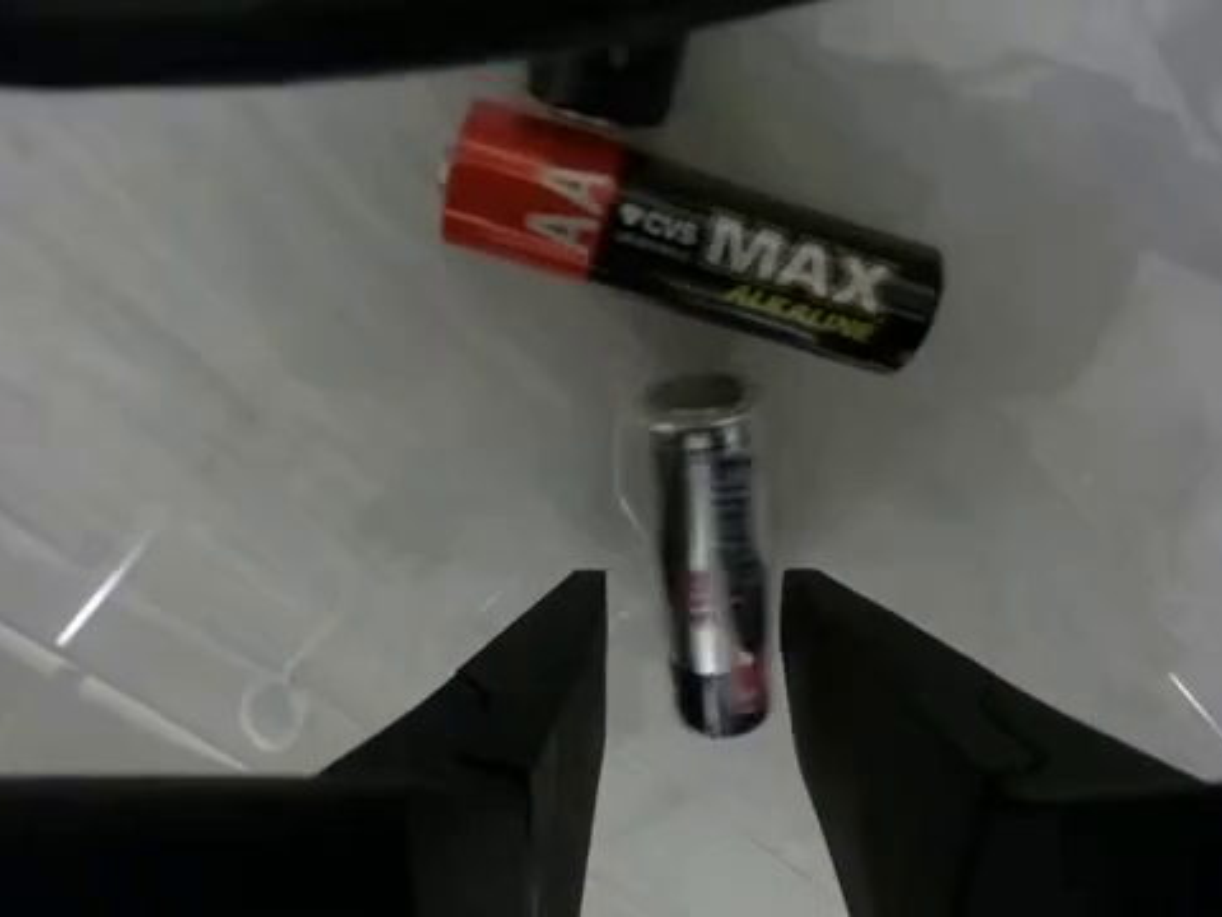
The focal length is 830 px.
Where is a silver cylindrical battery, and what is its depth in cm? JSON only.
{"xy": [706, 495], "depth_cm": 9.0}
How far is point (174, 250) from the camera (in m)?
0.089
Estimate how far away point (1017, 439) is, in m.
0.094
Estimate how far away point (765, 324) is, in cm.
7.9
